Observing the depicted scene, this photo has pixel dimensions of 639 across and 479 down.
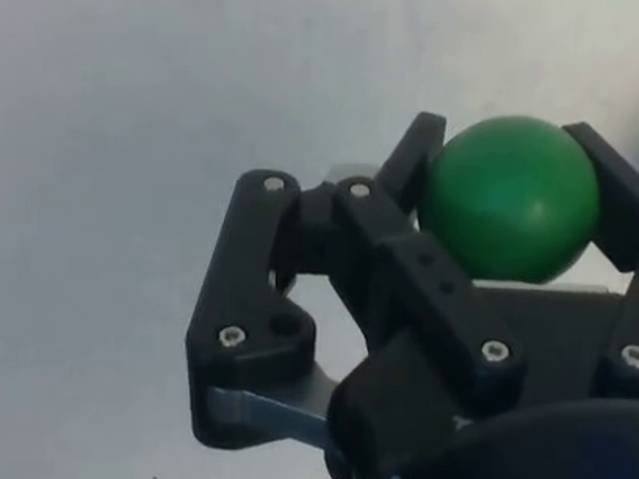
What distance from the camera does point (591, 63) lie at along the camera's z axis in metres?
0.379

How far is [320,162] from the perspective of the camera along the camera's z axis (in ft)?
1.369

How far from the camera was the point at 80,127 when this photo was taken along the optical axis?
1.367 ft

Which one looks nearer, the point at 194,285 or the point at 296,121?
the point at 296,121

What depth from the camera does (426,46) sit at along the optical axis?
1.247ft

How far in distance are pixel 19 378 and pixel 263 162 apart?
19.7 centimetres

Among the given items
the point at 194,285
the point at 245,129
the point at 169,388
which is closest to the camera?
the point at 245,129

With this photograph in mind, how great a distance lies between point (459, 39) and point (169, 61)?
0.383ft

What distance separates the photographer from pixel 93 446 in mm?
547

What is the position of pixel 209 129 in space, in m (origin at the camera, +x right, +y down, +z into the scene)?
(-0.047, -0.047, 0.412)

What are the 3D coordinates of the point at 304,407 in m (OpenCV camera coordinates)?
(-0.002, 0.026, 0.147)

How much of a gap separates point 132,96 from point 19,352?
6.78 inches

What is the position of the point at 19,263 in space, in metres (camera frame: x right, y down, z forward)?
(-0.142, 0.012, 0.466)

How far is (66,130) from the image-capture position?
41.8 cm

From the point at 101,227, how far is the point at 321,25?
14.7 cm

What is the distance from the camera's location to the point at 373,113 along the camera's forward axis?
0.401 meters

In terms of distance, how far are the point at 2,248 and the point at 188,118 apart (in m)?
0.121

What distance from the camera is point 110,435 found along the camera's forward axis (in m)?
0.541

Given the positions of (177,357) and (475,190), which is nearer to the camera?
(475,190)

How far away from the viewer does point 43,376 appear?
0.514 meters

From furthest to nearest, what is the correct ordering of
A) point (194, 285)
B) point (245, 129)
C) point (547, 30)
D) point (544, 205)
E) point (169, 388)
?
point (169, 388), point (194, 285), point (245, 129), point (547, 30), point (544, 205)
